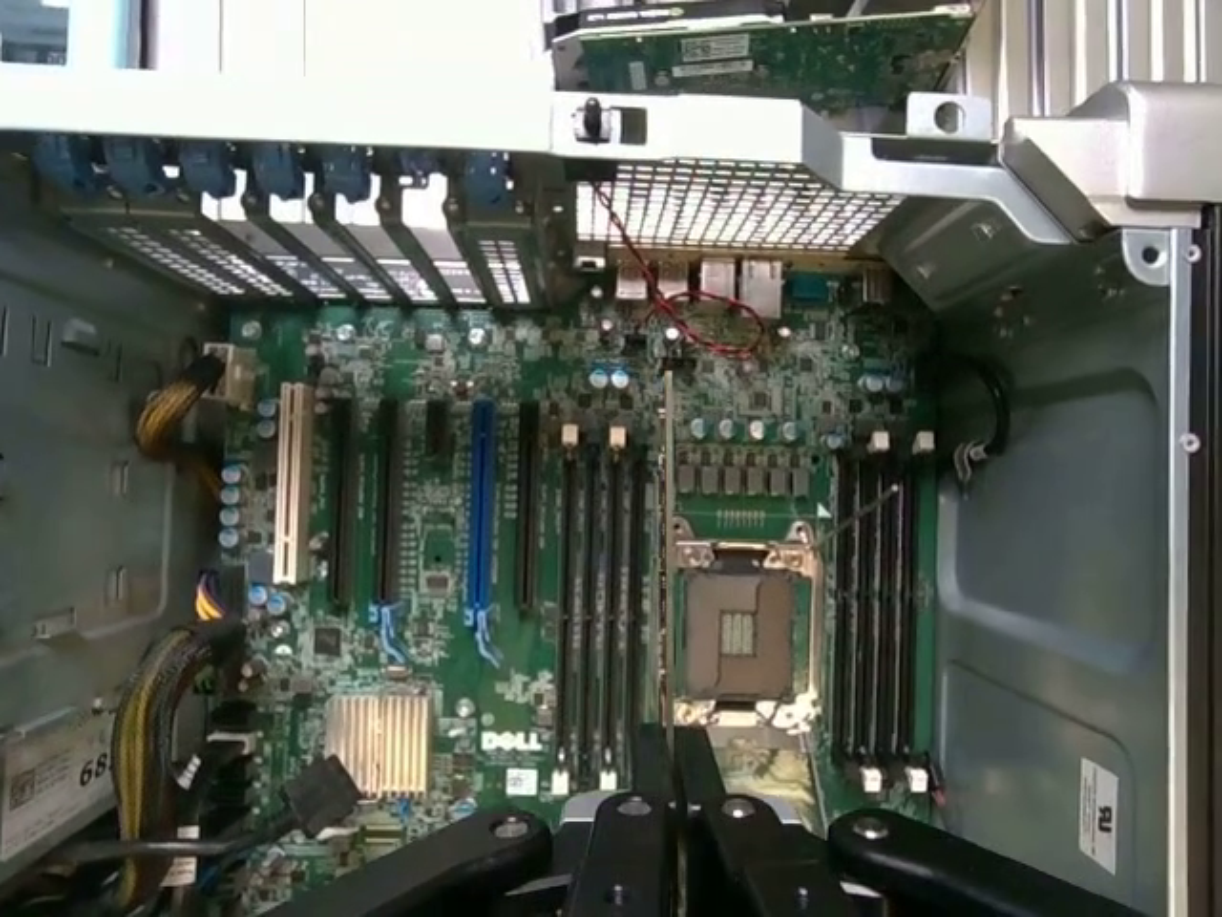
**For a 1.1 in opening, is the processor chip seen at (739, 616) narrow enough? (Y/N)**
N.

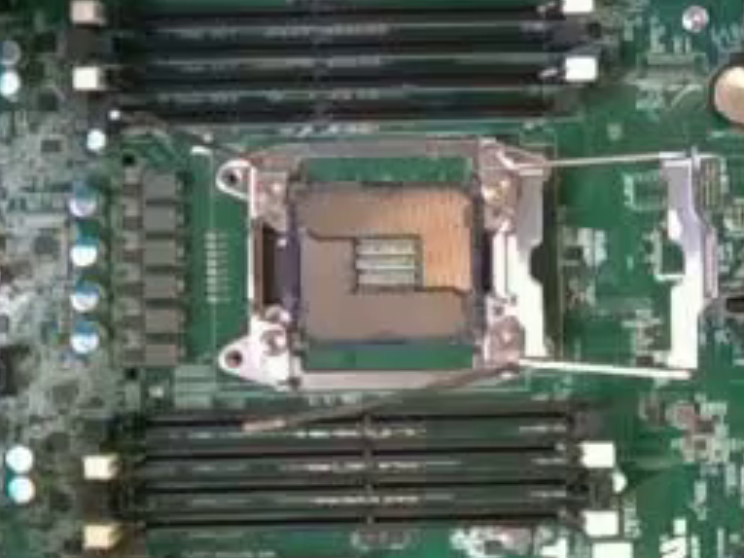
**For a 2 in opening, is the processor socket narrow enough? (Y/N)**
N.

